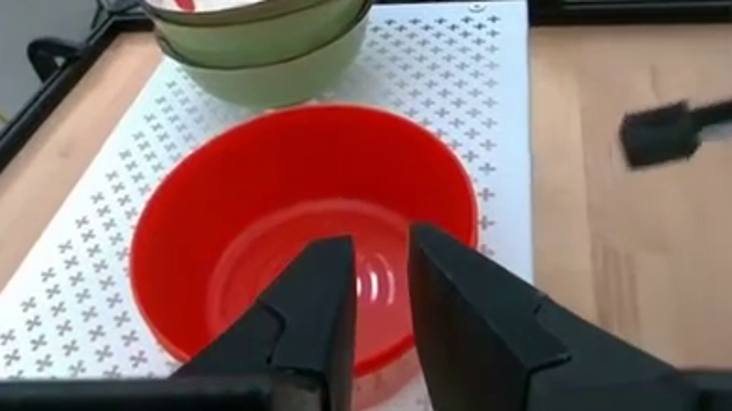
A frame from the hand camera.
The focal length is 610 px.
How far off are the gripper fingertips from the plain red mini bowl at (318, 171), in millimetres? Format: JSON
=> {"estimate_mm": 156}
